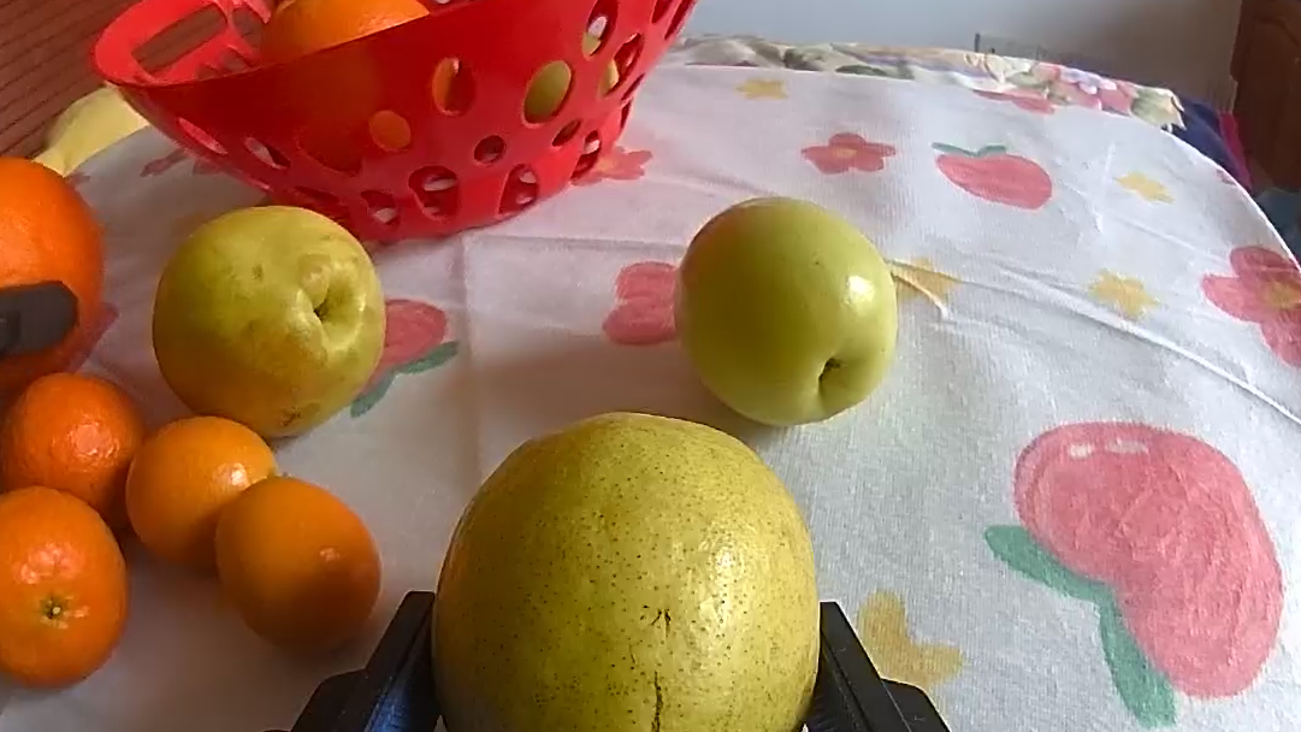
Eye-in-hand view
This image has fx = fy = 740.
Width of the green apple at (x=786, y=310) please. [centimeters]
4.9cm, roughly.
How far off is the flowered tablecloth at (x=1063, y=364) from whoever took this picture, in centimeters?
It's about 17.7cm away.
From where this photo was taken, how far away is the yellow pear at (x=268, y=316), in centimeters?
The depth is 14.8cm.
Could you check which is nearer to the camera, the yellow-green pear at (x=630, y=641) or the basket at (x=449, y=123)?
The closer one is the yellow-green pear.
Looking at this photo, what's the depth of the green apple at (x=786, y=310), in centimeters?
Close to 14.4cm.
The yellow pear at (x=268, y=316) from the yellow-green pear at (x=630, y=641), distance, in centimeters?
Approximately 11.2cm.
